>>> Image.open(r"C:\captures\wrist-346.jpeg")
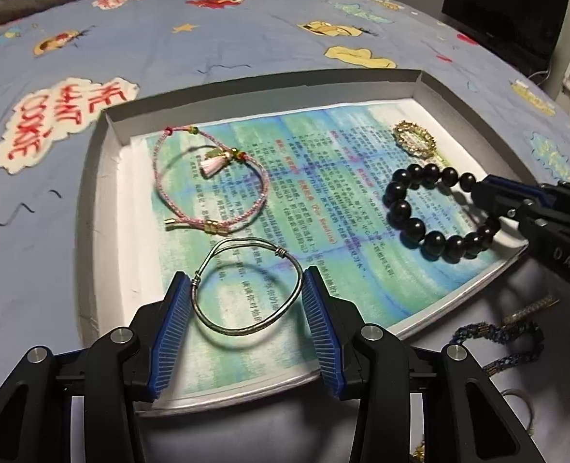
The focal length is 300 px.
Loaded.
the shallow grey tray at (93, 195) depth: 13.6 cm.
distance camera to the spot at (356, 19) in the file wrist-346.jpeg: 49.2 cm.
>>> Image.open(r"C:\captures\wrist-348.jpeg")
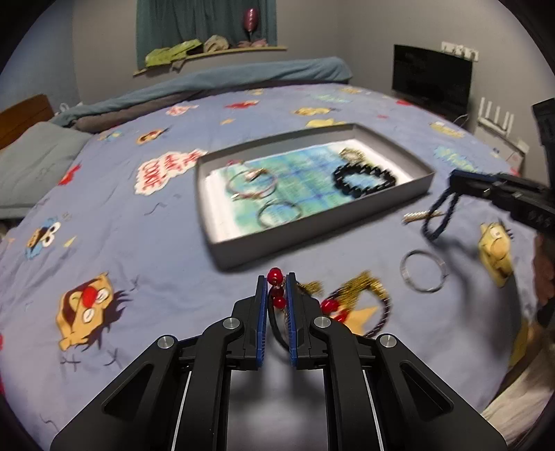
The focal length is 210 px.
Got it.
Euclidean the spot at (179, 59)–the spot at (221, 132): 185.9 cm.
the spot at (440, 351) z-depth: 11.1 cm.
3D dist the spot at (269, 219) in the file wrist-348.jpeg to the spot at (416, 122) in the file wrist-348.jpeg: 61.5 cm.
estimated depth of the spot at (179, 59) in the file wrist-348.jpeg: 139.3 cm.
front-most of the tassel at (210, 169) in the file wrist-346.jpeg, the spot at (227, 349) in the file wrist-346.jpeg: The spot at (227, 349) in the file wrist-346.jpeg.
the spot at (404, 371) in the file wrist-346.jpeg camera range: 6.6 cm.
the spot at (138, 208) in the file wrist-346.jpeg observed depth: 15.8 cm.
